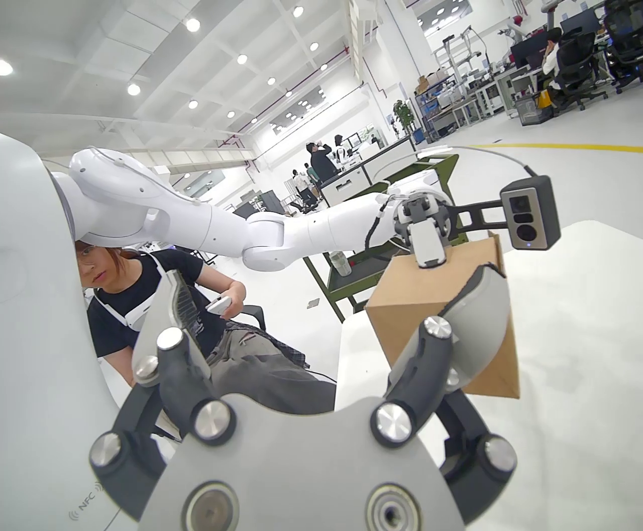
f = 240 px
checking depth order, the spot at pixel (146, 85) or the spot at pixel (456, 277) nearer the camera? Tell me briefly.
The spot at pixel (456, 277) is nearer.

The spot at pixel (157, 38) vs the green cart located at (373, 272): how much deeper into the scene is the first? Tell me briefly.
231cm behind.

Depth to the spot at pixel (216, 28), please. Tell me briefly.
Around 383cm.

